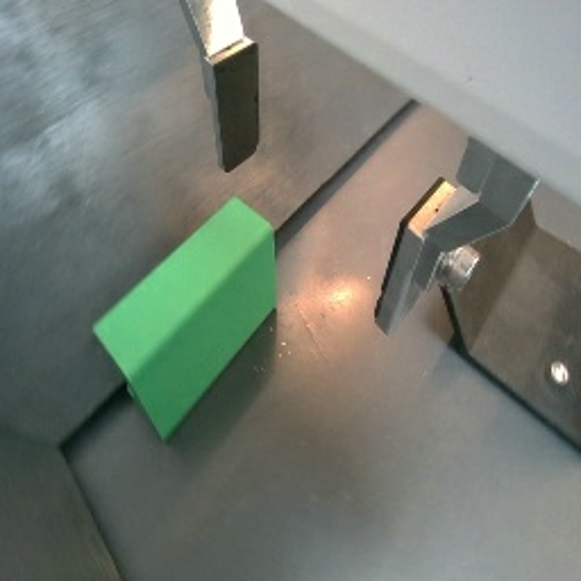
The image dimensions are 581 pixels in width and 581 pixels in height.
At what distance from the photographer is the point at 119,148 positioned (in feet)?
0.742

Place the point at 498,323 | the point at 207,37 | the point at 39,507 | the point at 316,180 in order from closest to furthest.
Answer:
the point at 207,37 < the point at 39,507 < the point at 498,323 < the point at 316,180

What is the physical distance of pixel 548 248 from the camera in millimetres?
266

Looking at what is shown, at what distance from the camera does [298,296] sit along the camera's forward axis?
260 mm

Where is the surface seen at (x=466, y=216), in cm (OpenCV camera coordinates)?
(4.8, -1.5, 9.4)

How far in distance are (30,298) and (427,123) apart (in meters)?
0.360

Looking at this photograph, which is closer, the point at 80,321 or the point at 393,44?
the point at 393,44

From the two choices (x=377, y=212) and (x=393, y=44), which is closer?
(x=393, y=44)

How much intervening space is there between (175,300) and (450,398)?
0.554ft

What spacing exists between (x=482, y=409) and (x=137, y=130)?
10.05 inches

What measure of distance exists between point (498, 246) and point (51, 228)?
0.288 metres

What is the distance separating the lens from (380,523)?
186mm

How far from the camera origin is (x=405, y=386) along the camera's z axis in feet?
0.731

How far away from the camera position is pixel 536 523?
183 millimetres

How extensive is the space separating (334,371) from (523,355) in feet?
0.391

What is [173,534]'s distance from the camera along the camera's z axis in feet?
0.609

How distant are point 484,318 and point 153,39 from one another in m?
0.266

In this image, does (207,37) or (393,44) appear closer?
(393,44)

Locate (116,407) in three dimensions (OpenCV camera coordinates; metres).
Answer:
(-0.105, 0.054, 0.222)

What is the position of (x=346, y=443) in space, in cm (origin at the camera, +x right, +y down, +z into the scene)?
(3.6, 6.6, 20.7)

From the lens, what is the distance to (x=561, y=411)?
0.205 m

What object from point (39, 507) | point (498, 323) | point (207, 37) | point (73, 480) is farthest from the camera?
point (498, 323)

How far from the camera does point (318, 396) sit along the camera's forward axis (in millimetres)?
222
